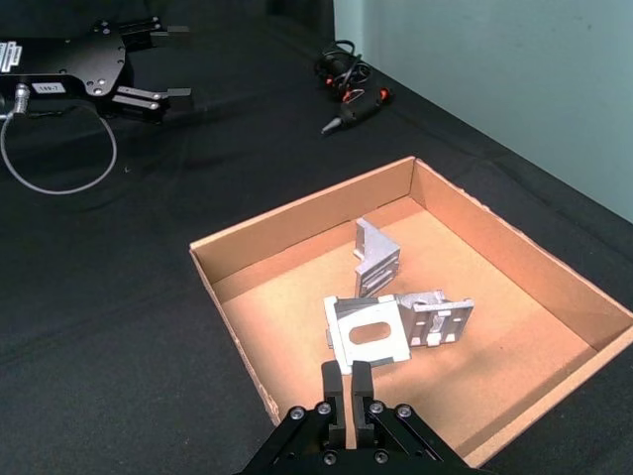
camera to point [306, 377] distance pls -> 24.1 cm
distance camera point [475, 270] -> 29.7 cm
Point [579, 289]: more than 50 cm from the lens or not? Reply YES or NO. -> NO
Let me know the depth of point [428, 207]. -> 34.3 cm
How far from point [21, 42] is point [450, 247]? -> 38.0 cm
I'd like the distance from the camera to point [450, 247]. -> 31.4 cm
